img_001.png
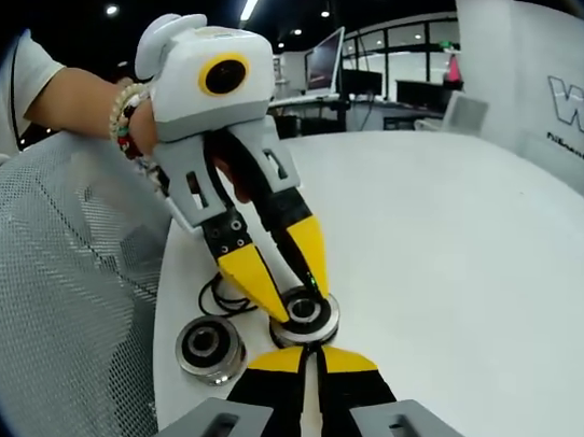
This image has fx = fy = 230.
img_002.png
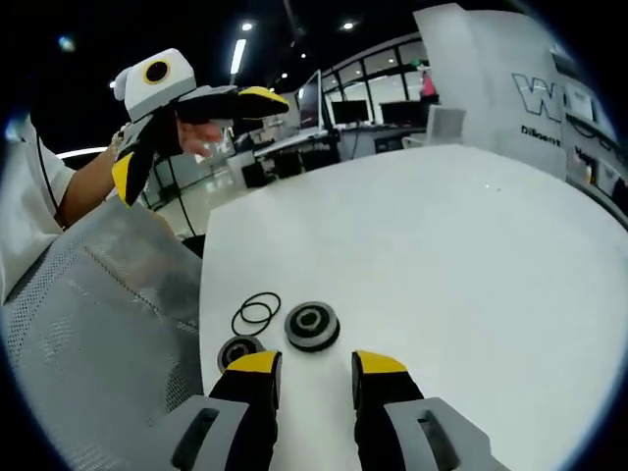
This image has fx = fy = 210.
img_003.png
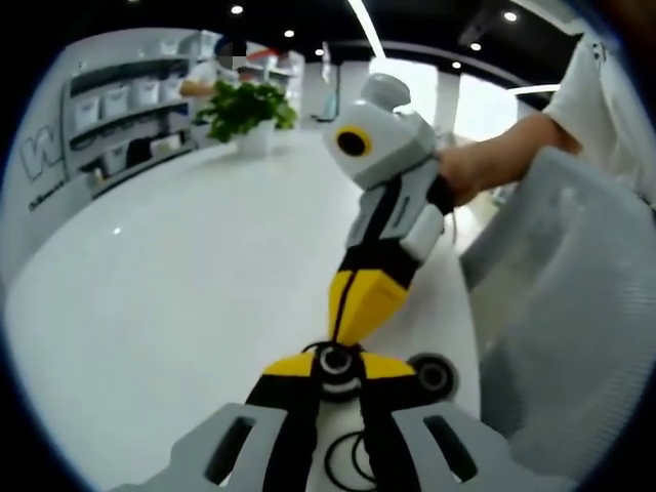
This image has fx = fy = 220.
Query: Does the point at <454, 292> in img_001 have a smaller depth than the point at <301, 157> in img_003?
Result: yep
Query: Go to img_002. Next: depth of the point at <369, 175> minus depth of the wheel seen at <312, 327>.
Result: 34.5 cm
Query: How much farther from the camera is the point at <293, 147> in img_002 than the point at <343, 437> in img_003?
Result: 56.0 cm
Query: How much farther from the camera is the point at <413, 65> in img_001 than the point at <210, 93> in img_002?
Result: 229.8 cm
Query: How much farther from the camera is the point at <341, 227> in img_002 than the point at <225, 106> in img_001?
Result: 18.7 cm
